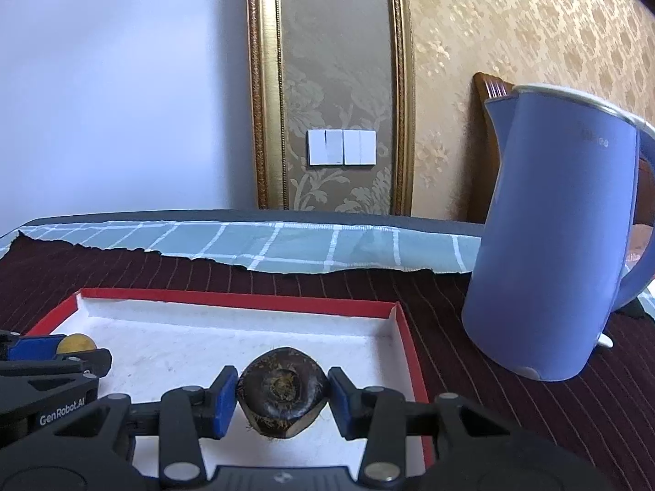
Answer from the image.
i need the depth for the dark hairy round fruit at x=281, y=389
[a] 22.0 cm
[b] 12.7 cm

b

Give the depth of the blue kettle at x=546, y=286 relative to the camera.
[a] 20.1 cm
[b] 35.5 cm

a

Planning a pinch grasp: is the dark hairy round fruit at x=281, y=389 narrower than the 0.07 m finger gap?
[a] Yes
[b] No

a

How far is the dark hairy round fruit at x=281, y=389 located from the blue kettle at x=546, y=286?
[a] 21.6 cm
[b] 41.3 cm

a

